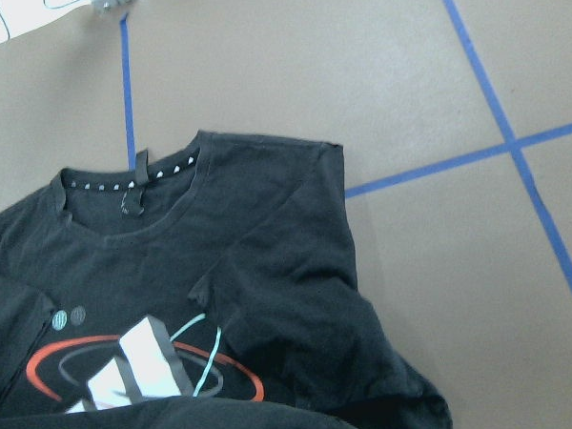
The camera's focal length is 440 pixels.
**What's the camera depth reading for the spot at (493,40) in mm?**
462

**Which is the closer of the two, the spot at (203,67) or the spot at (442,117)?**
spot at (442,117)

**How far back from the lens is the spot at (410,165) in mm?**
437

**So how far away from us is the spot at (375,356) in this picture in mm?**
377

